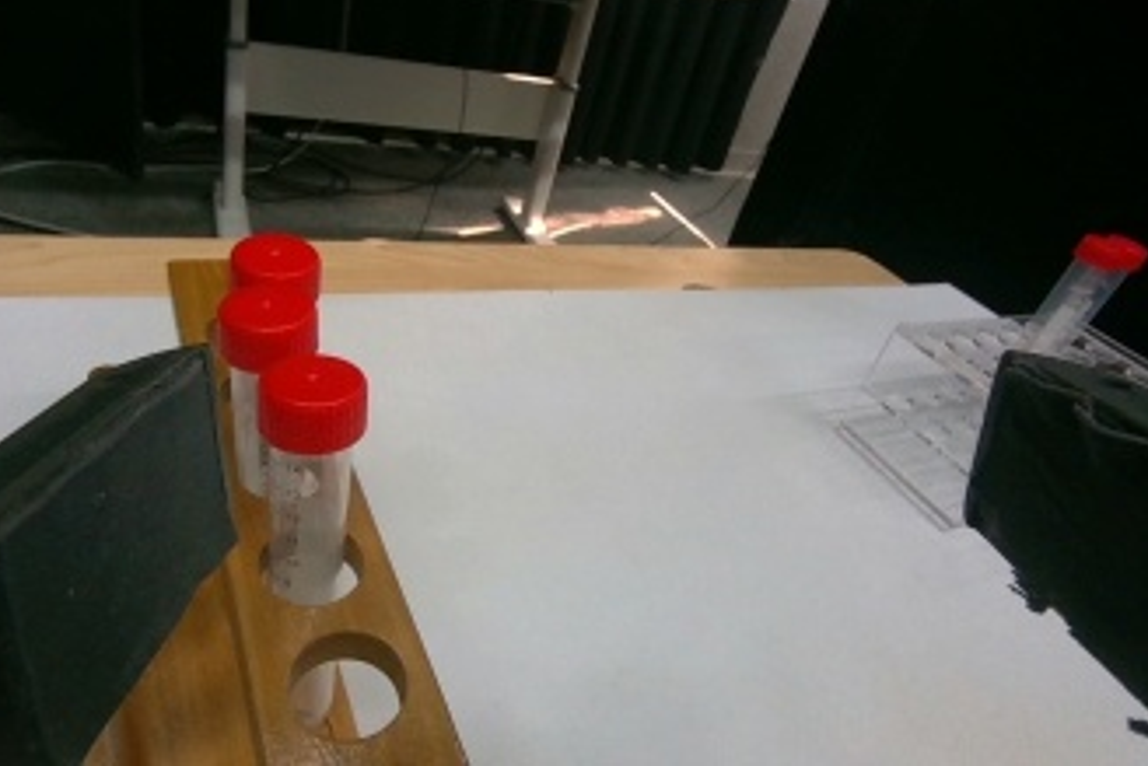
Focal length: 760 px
Planning a pinch grasp on the red cap at column 309, row 389: how wide is it?
1.9 centimeters.
Along the viewing direction, how far away is the red cap at column 309, row 389?
14.3 centimeters.
Give an estimate of the distance between the red-capped test tube at column 1111, row 257 and the red cap at column 309, row 389.
43.1 centimeters.
Along the viewing direction, how far away is the red-capped test tube at column 1111, row 257?
39.3 centimeters.
